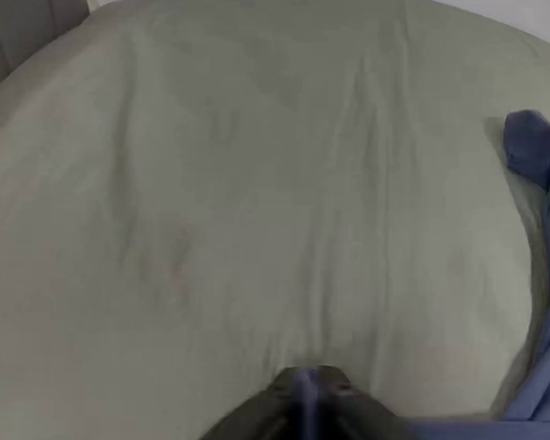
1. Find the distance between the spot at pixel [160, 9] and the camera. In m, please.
Approx. 0.434 m
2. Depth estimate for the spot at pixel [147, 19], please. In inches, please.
Approx. 15.6 in
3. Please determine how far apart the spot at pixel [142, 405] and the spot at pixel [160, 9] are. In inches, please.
Approx. 22.5 in
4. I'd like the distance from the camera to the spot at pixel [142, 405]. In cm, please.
Approx. 9.4 cm
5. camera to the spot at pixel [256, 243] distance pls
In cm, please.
Approx. 13.6 cm
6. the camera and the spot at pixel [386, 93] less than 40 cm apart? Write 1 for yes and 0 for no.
1
